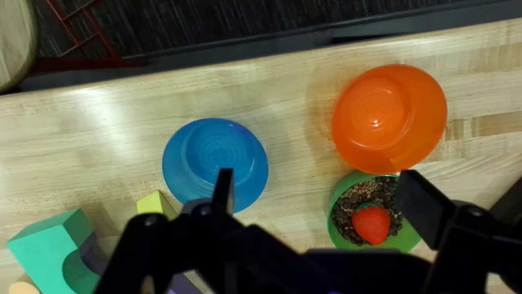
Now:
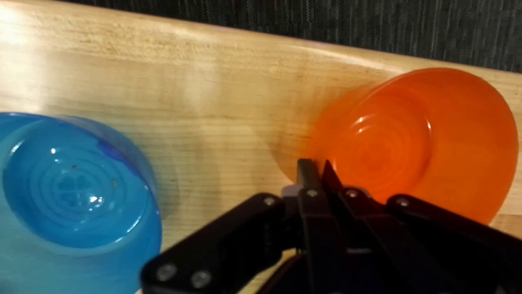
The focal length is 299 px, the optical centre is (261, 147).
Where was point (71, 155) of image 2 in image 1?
[214, 137]
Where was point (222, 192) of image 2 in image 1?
[291, 141]
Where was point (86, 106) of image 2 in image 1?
[216, 112]
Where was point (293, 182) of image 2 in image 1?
[328, 127]
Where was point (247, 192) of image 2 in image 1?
[304, 138]
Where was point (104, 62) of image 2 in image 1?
[221, 89]
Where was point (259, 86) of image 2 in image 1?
[297, 80]
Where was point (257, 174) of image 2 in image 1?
[307, 127]
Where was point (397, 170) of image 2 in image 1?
[389, 106]
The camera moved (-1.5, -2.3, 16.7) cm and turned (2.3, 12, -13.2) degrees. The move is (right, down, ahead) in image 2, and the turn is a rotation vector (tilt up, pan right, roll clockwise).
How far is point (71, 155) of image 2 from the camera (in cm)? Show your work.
Same point in image 1: (214, 137)
Lens distortion: small
Corrected for the turn = (214, 137) rotated by (-2.3, -12, 13.2) degrees = (150, 130)
Disparity in x = 150 − 71 = 79 px
Pixels from centre = 150 − 261 = -111 px
Depth = (focal length × move right − pixels from centre × move ahead) / disparity = (299 × (-1.5) − (-111) × 16.7) / 79 = (-448.5 − (-1853.7)) / 79 = 1405.2 / 79 = 17.8 cm
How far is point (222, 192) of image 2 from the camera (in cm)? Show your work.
Same point in image 1: (291, 141)
Lens distortion: small
Corrected for the turn = (291, 141) rotated by (-2.3, -12, 13.2) degrees = (228, 153)
Disparity in y = 153 − 192 = -39 px
Pixels from centre = 153 − 147 = 6 px
Depth = (focal length × move down − pixels from centre × move ahead) / disparity = (299 × (-2.3) − 6 × 16.7) / (-39) = (-687.7 − 100.2) / (-39) = -787.9 / (-39) = 20.2 cm
